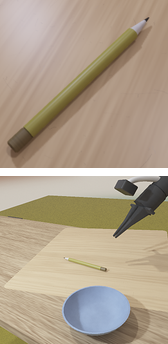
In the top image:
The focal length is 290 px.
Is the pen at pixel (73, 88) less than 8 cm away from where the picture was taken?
No
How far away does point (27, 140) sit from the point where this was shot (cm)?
Approx. 18.7 cm
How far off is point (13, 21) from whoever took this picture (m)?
Approx. 0.253 m
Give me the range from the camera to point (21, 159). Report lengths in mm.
Approx. 188 mm
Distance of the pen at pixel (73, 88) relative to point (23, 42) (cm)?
Approx. 6.9 cm
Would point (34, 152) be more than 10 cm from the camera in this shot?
Yes
